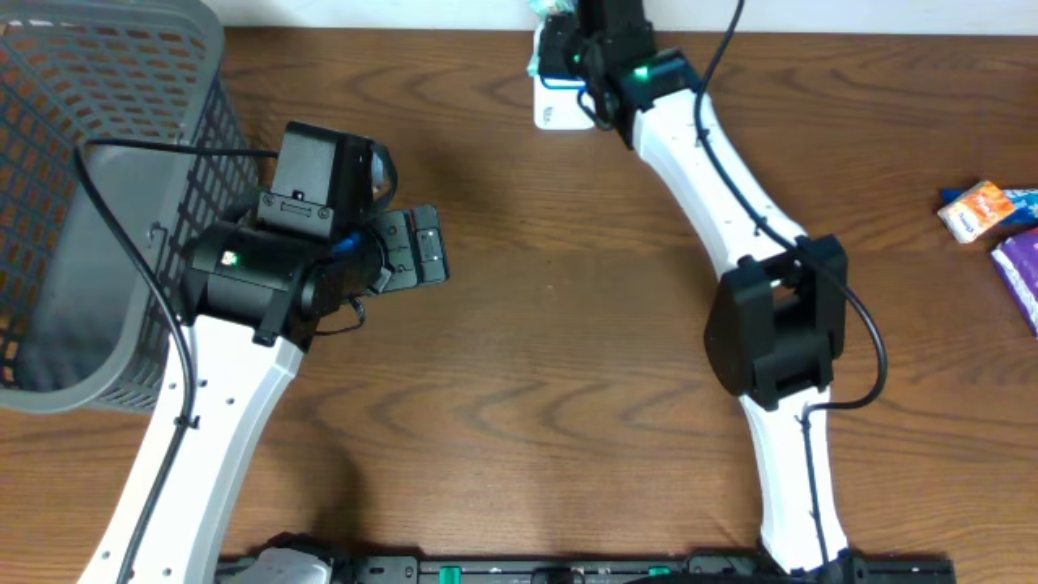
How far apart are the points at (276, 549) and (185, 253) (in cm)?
34.8
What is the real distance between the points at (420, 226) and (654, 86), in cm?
23.6
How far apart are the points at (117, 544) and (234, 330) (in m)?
0.13
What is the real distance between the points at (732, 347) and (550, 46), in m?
0.40
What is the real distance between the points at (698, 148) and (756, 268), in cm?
12.2
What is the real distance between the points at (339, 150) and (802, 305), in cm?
37.4
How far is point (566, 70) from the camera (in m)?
0.81
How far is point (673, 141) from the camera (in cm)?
61.4
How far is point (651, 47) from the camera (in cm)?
69.0
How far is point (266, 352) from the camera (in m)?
0.42
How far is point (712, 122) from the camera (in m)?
0.62
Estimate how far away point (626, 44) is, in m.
0.68
